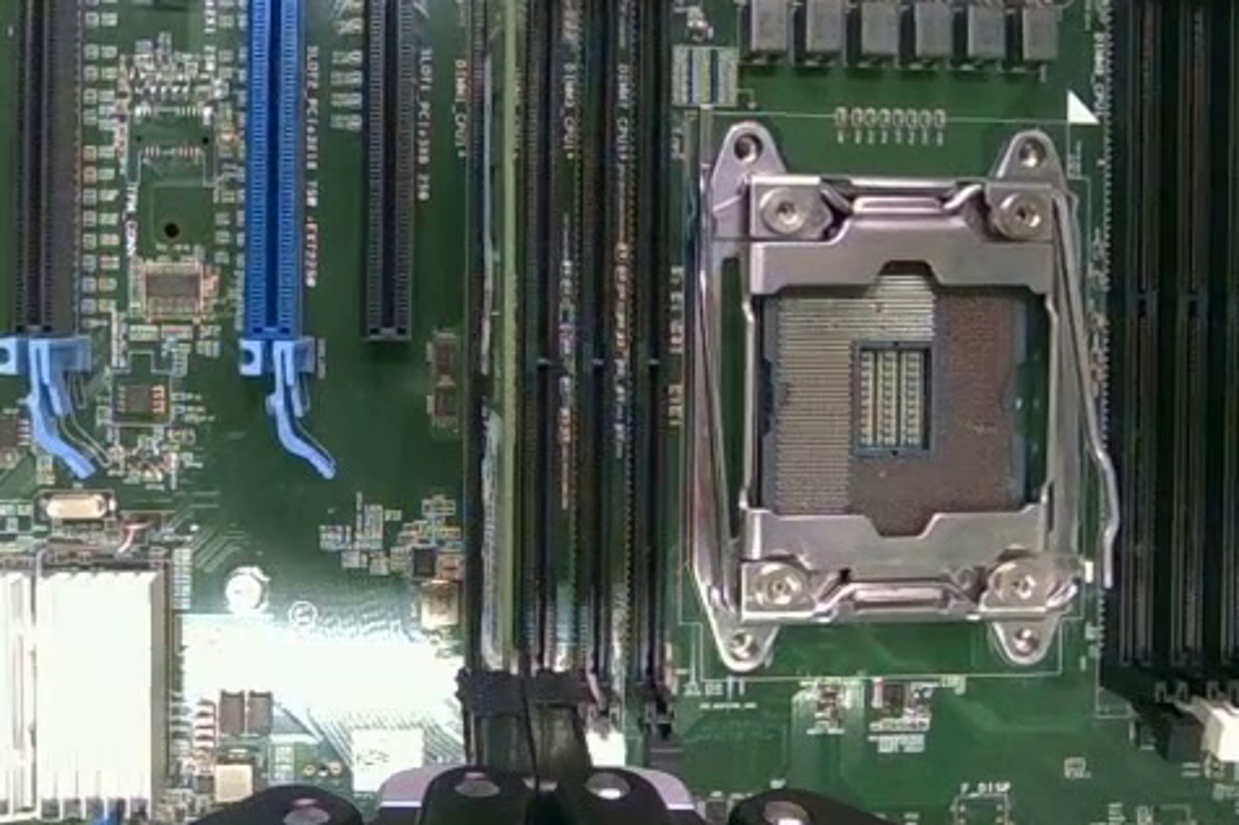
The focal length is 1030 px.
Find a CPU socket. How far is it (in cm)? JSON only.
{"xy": [894, 404], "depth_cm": 19.5}
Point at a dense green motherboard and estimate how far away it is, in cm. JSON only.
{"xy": [326, 605], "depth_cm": 19.1}
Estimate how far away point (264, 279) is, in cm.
18.3
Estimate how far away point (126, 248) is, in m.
0.189
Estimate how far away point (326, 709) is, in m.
0.191
